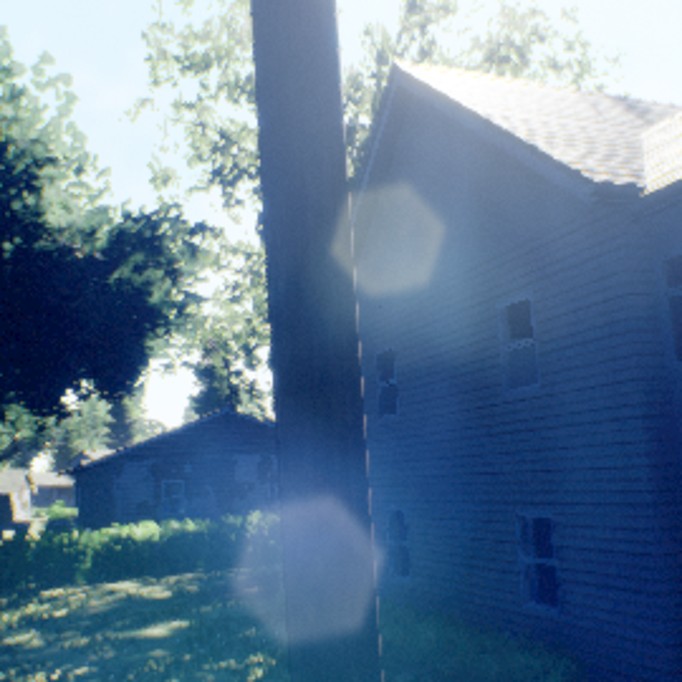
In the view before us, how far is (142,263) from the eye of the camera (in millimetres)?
36755

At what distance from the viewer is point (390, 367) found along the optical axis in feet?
67.6

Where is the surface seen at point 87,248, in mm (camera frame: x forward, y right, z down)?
(37624, -11623, -4145)

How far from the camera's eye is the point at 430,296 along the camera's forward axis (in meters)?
16.0

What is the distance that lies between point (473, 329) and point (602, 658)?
5906 mm

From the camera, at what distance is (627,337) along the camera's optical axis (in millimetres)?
10952

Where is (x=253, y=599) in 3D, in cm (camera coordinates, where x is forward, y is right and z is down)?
(2196, -238, 717)

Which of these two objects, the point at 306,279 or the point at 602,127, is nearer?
the point at 306,279

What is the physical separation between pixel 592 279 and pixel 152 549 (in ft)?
78.4

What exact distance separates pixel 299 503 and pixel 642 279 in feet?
34.6

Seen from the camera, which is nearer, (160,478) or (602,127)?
(602,127)

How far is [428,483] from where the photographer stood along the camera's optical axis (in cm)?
1606

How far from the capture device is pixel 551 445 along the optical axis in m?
12.4

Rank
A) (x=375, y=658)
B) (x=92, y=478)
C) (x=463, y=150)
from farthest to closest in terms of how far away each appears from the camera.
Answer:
(x=92, y=478) → (x=463, y=150) → (x=375, y=658)

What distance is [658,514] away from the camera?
34.5ft

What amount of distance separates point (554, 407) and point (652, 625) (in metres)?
3.45

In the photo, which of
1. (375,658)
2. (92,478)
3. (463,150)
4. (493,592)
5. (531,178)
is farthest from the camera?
(92,478)

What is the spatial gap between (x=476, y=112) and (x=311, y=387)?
12.7 m

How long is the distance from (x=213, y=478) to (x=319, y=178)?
3697 cm

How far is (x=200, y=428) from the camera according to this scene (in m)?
37.7

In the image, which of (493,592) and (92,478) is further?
(92,478)

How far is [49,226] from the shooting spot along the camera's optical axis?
130 feet

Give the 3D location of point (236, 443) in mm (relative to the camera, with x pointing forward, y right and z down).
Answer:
(38164, -4922, 4925)
